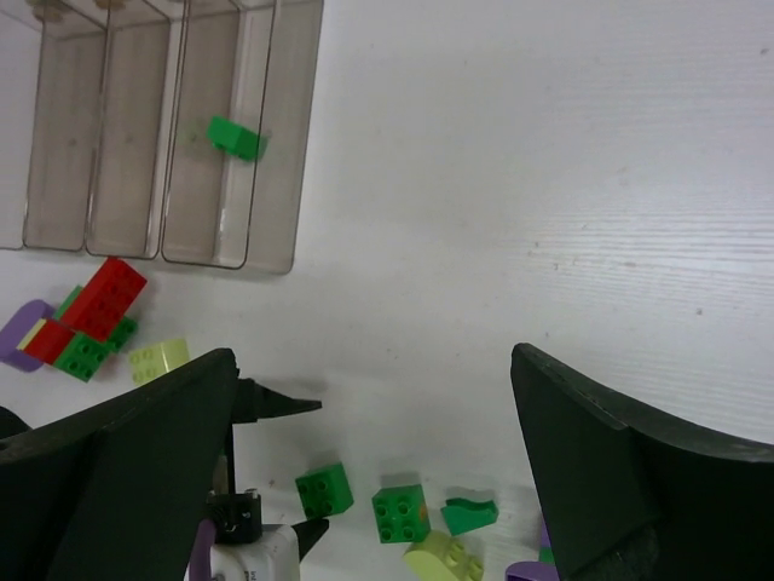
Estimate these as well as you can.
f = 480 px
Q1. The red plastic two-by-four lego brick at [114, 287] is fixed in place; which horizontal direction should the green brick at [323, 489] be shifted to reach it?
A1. left

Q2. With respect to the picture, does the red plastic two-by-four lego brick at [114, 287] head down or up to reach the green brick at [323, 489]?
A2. down

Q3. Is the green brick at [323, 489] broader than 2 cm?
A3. yes

